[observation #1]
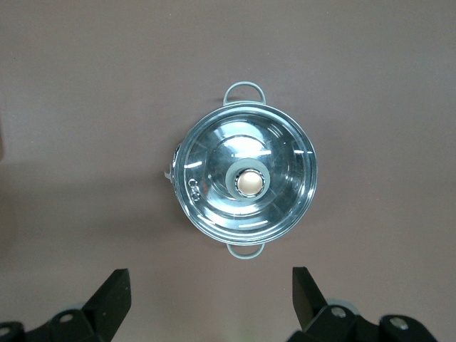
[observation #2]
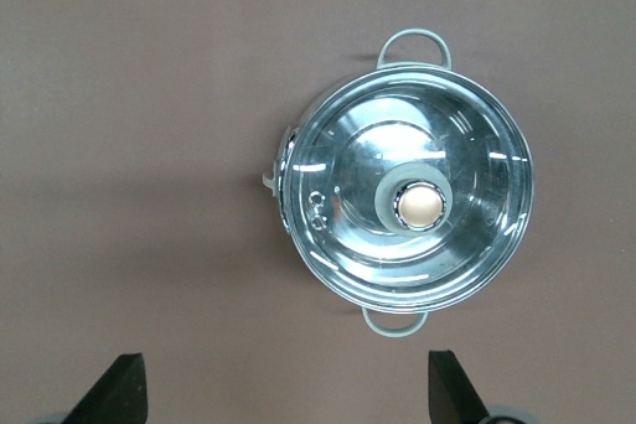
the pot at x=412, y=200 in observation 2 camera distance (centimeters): 40.9
